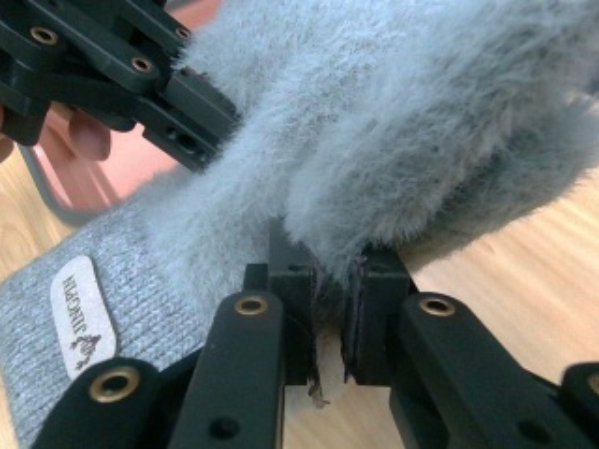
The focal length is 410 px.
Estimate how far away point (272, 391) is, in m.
0.051
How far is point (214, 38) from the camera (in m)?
0.131
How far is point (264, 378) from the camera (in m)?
0.053
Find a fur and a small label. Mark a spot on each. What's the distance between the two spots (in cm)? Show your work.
Fur: pixel (409, 113), depth ≈ 7.5 cm
Small label: pixel (83, 313), depth ≈ 11.3 cm
Gap in the image plane ≈ 9.1 cm
Depth gap = 11.3 − 7.5 = 3.8 cm
Straight-line distance = √(gap in the image plane² + depth gap²) = √(9.1² + 3.8²) = 9.9 cm
